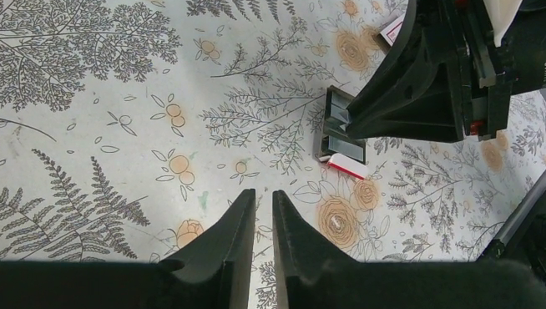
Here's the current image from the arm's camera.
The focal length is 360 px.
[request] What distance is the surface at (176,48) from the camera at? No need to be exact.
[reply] 10 inches
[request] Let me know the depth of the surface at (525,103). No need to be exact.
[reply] 20 inches
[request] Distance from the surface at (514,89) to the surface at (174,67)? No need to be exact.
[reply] 8 inches
